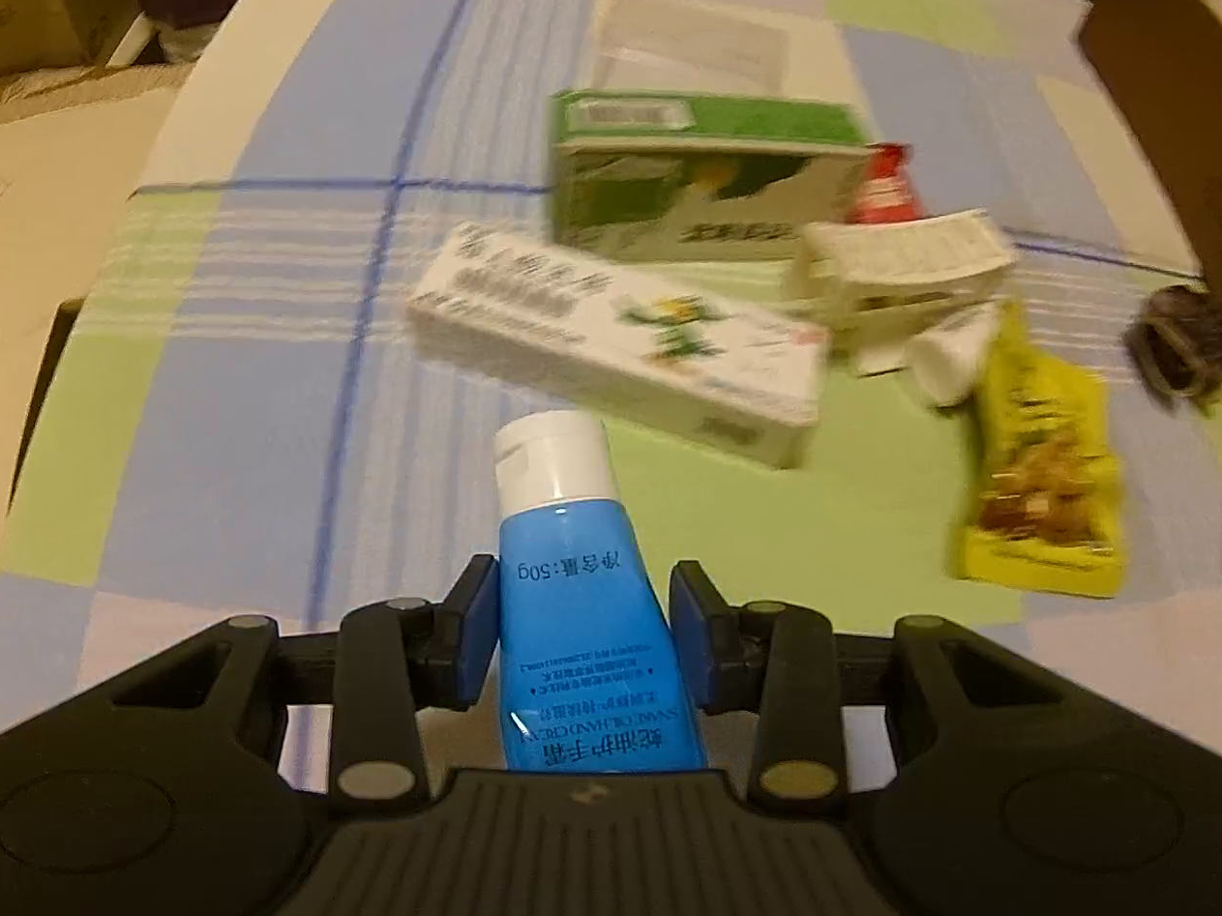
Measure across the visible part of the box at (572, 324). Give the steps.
True size ≈ 12.7 cm
Edge pixels: (423, 277), (818, 402)
Apparent size = sqrt((818 - 423)^2 + (402 - 277)^2) = 414 px
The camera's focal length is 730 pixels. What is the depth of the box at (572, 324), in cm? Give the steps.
Distance = focal length * true size / apparent size = 730 * 12.7 / 414 = 22.4 cm
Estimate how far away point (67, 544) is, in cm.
18.5
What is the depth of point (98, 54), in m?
0.802
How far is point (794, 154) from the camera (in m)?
0.232
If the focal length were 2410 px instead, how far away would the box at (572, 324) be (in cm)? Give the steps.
Distance = focal length * true size / apparent size = 2410 * 12.7 / 414 = 73.9 cm
